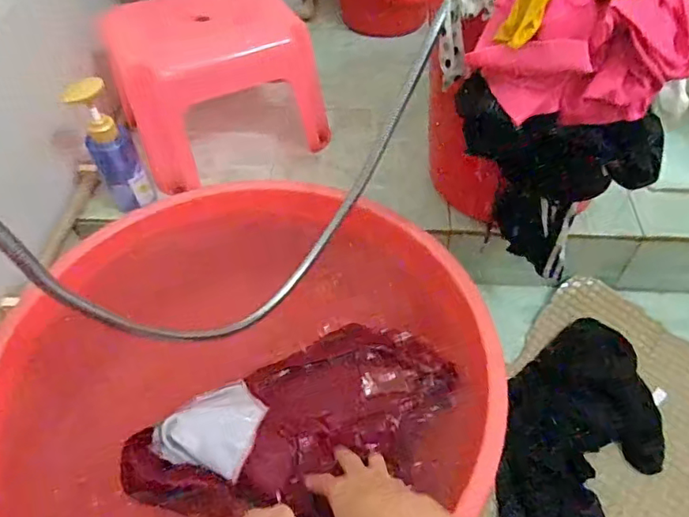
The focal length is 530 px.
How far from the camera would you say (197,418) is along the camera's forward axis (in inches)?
23.29

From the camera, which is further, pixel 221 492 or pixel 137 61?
pixel 137 61

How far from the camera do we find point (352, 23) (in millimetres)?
1114

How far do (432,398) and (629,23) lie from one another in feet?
1.388

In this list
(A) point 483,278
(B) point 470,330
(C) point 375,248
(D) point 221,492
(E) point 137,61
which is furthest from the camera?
(A) point 483,278

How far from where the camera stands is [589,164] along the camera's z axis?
552 mm

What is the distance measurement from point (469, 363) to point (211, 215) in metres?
0.395

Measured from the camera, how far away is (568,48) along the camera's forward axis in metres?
0.449

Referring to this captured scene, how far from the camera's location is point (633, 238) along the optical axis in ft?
2.619

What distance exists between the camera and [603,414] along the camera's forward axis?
73.2 centimetres

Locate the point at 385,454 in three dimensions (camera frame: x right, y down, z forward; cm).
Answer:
(4.7, 21.7, 58.3)

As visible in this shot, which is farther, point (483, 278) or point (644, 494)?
point (483, 278)

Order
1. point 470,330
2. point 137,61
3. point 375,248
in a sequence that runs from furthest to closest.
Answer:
1. point 137,61
2. point 375,248
3. point 470,330

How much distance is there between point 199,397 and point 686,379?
679mm

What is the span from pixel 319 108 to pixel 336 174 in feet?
0.367

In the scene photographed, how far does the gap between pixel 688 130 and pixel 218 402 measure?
103.9 cm

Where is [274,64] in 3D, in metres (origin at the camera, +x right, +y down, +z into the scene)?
(-0.104, -0.293, 0.816)

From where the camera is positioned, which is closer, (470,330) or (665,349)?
(470,330)

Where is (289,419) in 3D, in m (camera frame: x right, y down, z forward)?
(-0.060, 0.180, 0.595)

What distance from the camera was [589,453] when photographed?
27.64 inches

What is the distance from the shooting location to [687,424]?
0.712m

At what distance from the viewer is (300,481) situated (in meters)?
0.561

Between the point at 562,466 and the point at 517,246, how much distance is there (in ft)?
1.000
